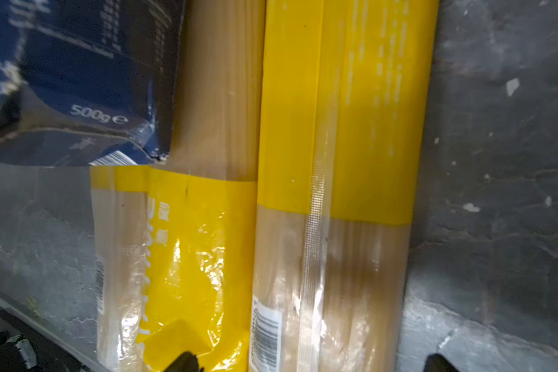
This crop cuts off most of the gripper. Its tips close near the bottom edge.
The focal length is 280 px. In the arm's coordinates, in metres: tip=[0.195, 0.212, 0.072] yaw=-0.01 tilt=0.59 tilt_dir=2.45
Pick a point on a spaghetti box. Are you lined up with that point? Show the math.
Spaghetti box: at (57, 34)
Going straight down, the gripper lands at: (347, 316)
Offset right in the image ≈ -0.077 m
Offset up in the image ≈ 0.103 m
Image right, in the arm's axes = (cos(yaw), sin(yaw)) = (cos(-0.01), sin(-0.01)) = (1.000, -0.010)
Image up, in the arm's axes = (-sin(yaw), cos(yaw)) = (0.010, 1.000)
Move = offset right * image right + offset up * image up = -0.077 * (1.000, -0.010) + 0.103 * (0.010, 1.000) = (-0.076, 0.104) m
Goal = tip + move = (0.195, 0.212) + (-0.076, 0.104) = (0.119, 0.316) m
Length of the move = sqrt((-0.076)^2 + 0.104^2) = 0.129 m
Lined up (within 0.02 m)? 0.129 >= 0.02, so no
